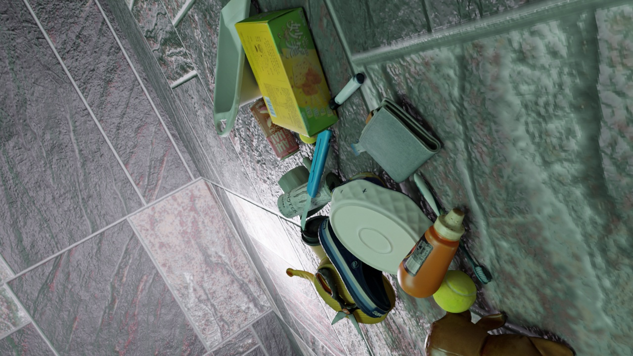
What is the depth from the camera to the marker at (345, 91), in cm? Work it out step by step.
Edge pixels: (364, 74), (330, 108)
True span across the line of sight ≈ 7.6 cm
Span in pixels = √((364 − 330)² + (108 − 74)²) = 48 px
Focal length ≈ 450 px
Distance = focal length × true span ÷ span in pixels = 450 × 7.6 ÷ 48 = 71.2 cm
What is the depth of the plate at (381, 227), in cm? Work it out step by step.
Edge pixels: (334, 190), (412, 248)
True span across the line of sight ≈ 16.4 cm
Span in pixels = √((412 − 334)² + (248 − 190)²) = 97 px
Distance = focal length × true span ÷ span in pixels = 450 × 16.4 ÷ 97 = 76.1 cm
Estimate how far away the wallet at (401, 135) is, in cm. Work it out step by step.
Edge pixels: (369, 114), (426, 161)
True span across the line of sight ≈ 10.6 cm
Span in pixels = √((426 − 369)² + (161 − 114)²) = 74 px
Distance = focal length × true span ÷ span in pixels = 450 × 10.6 ÷ 74 = 64.5 cm
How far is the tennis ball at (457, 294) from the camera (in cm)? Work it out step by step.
Edge pixels: (467, 274), (445, 311)
True span across the line of sight ≈ 6.6 cm
Span in pixels = √((467 − 445)² + (311 − 274)²) = 43 px
Distance = focal length × true span ÷ span in pixels = 450 × 6.6 ÷ 43 = 69.1 cm
